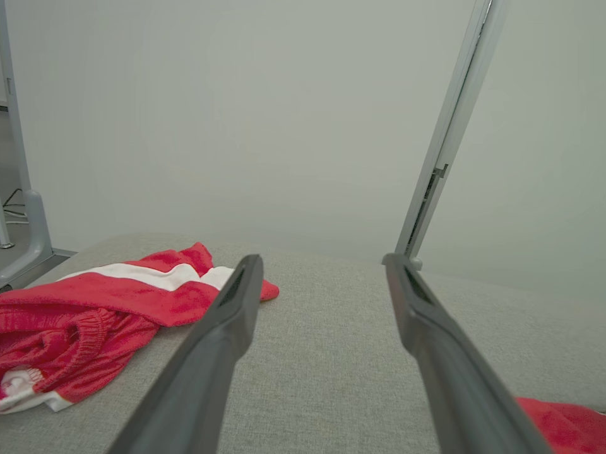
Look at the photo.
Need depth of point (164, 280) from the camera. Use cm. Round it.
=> Roughly 31 centimeters.
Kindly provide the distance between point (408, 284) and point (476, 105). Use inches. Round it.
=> Roughly 29 inches.
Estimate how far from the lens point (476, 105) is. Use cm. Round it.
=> Roughly 67 centimeters.
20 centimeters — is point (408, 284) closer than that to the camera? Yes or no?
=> Yes.
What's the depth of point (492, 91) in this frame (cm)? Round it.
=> Roughly 66 centimeters.
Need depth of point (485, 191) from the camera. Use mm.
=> Roughly 740 millimeters.
